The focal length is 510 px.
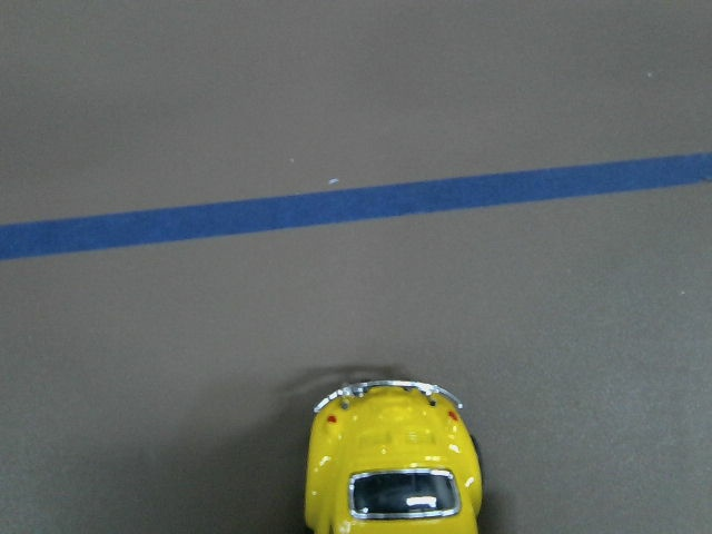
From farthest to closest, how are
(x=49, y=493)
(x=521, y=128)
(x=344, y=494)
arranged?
(x=521, y=128) → (x=49, y=493) → (x=344, y=494)

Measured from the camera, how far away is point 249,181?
16.7 cm

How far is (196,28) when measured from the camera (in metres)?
0.172

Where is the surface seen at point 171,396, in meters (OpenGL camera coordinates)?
(-0.056, -0.040, -0.156)

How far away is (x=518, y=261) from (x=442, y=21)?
0.291ft

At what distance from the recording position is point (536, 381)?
6.47 inches

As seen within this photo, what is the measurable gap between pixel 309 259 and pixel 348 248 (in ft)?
0.043

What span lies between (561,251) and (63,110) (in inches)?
6.68

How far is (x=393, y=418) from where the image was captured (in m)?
0.127

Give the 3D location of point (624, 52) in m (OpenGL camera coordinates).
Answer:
(0.097, 0.077, -0.185)

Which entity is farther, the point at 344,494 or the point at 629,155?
the point at 629,155

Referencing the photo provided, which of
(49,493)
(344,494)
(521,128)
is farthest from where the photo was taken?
(521,128)

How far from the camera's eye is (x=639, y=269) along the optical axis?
17.3 centimetres

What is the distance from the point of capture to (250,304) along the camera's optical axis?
0.530ft

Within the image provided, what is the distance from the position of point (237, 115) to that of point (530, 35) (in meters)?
0.107

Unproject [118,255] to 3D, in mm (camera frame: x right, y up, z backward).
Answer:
(-75, 3, -161)

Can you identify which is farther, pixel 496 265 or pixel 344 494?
pixel 496 265

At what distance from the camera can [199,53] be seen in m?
0.171

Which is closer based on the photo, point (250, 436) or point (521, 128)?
point (250, 436)

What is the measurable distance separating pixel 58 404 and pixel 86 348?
1.8cm

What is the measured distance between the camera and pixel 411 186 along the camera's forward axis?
0.171m

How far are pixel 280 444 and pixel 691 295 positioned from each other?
0.144m

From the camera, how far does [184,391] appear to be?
0.156 meters
